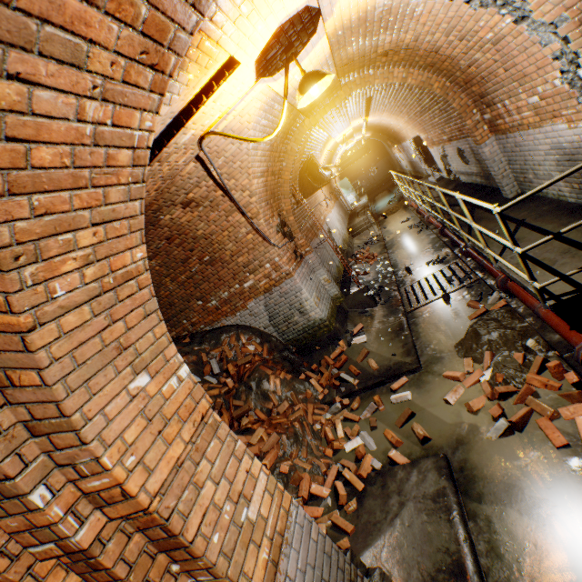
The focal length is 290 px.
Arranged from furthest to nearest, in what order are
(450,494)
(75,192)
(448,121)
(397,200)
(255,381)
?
(397,200) → (448,121) → (255,381) → (450,494) → (75,192)

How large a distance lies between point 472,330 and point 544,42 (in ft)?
12.0

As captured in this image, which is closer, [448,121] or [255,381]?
[255,381]

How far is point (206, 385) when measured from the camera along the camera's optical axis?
19.3ft

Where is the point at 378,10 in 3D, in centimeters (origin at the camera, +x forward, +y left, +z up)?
(337, -102, 325)

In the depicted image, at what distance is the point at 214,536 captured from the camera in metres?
1.62

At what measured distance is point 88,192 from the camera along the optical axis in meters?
1.18

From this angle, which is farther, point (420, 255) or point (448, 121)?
point (420, 255)

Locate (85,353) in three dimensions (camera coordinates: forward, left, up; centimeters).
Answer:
(132, 93, -28)

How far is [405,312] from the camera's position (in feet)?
22.3

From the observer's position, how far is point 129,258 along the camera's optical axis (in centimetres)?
153

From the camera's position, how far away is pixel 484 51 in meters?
3.91

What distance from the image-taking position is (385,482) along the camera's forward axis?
11.7ft

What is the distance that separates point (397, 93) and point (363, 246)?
6.54 m

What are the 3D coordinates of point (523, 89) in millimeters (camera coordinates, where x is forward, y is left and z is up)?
(3949, -3153, 2734)

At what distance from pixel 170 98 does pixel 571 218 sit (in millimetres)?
5352

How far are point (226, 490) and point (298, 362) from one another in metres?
5.00

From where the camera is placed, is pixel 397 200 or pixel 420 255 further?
pixel 397 200

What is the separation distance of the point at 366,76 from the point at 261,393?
6.53 m

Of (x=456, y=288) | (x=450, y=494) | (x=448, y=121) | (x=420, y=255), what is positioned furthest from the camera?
(x=420, y=255)

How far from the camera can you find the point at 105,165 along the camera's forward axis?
1.20 m

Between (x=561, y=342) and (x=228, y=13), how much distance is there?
4915 mm

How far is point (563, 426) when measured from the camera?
3035 mm
